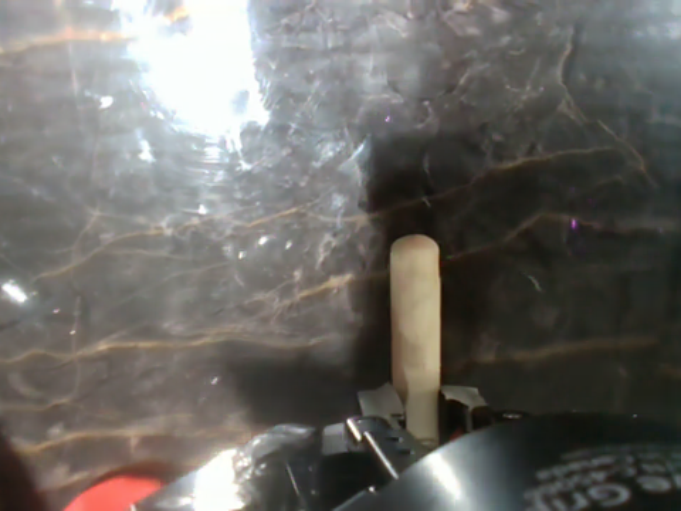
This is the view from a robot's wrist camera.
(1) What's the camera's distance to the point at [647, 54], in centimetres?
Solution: Around 20.5 cm.
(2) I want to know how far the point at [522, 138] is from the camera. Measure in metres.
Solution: Around 0.209 m.
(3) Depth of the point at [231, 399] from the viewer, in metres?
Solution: Around 0.224 m.
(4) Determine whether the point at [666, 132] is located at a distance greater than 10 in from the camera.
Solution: No.
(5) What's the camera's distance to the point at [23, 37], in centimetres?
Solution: Around 19.1 cm.
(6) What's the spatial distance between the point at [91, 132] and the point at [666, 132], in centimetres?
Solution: Around 18.2 cm.
